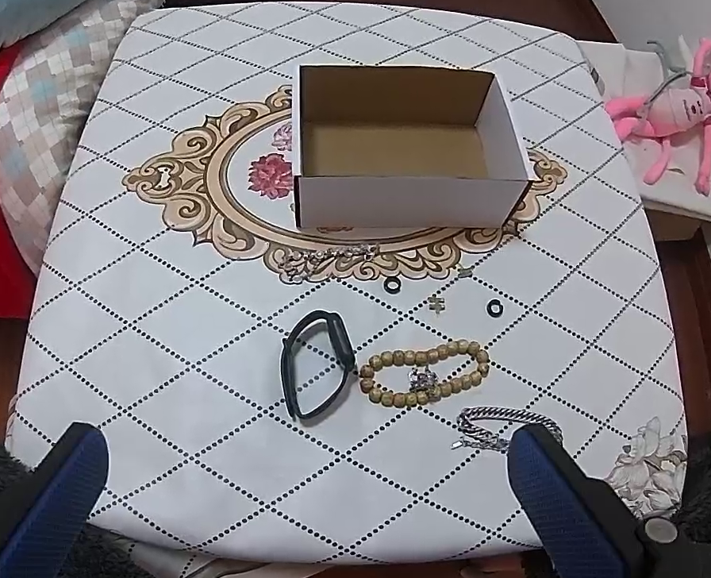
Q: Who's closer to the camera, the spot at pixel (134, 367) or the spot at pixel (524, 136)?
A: The spot at pixel (134, 367).
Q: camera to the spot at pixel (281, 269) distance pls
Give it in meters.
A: 0.375 metres.
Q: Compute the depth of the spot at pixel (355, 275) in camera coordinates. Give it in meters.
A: 0.378 metres.
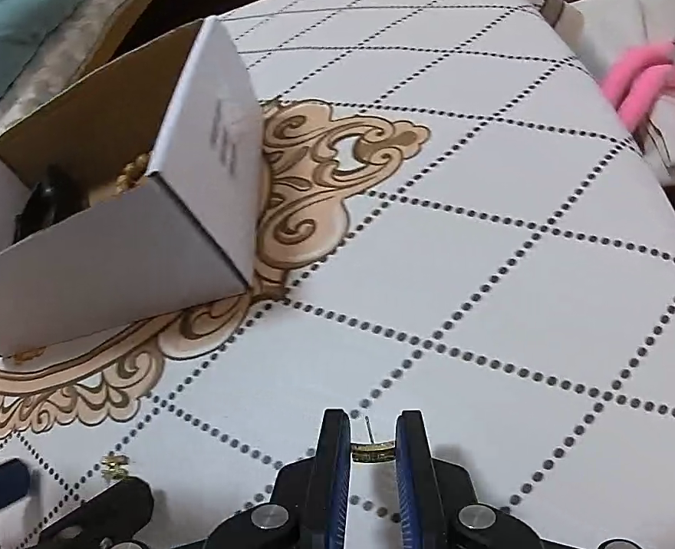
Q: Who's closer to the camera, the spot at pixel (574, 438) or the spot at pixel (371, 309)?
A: The spot at pixel (574, 438).
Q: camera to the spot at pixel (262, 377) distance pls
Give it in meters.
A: 0.169 metres.
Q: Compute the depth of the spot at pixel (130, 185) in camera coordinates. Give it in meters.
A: 0.258 metres.
